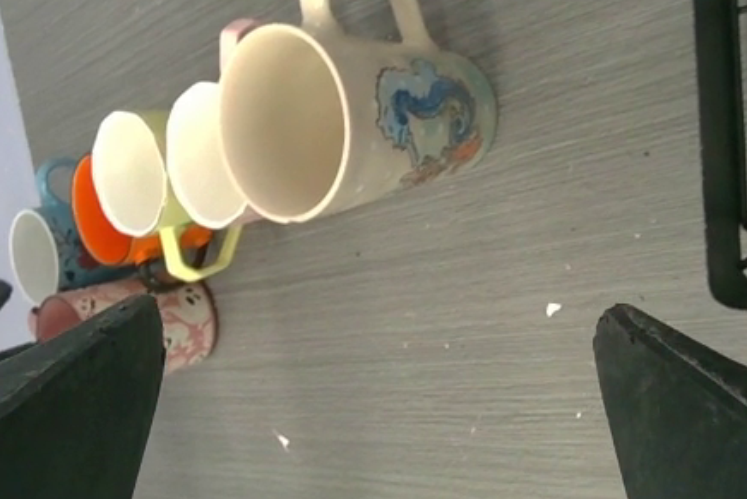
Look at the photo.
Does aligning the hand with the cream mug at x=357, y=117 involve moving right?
no
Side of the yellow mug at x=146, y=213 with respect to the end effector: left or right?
left
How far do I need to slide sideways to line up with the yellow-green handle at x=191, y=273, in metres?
0.129 metres to the left
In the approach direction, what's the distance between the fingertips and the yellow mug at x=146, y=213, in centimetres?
about 23.5 centimetres
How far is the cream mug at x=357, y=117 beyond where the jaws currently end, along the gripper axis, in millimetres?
about 165 millimetres
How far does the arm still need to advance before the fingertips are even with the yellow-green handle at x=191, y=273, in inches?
about 8.3 inches
